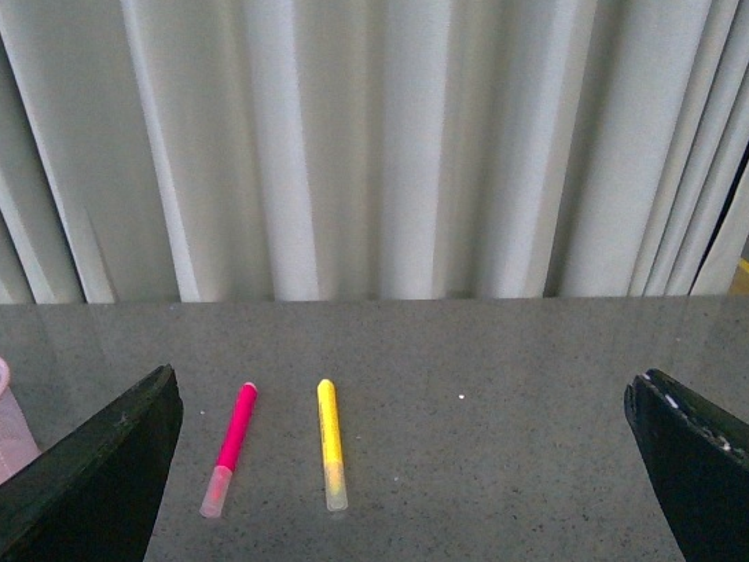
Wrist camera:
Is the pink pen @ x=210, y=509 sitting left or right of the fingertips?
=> Left
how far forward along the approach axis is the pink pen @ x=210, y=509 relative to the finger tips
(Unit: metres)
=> 0.183 m
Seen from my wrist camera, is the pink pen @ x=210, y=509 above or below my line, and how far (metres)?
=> Down 0.292 m
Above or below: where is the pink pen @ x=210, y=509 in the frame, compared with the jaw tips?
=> Below
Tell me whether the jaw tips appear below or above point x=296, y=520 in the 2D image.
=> Above
